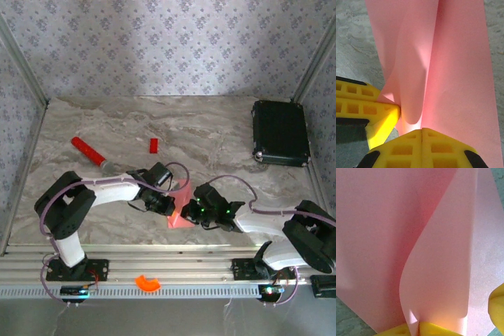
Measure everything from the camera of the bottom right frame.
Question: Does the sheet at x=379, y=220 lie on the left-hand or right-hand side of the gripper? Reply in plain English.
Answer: To bring the tool in line with the sheet at x=379, y=220, nudge it left.

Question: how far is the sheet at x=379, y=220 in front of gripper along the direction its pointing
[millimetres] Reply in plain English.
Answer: To be level with the sheet at x=379, y=220, the gripper must still advance 7 millimetres.

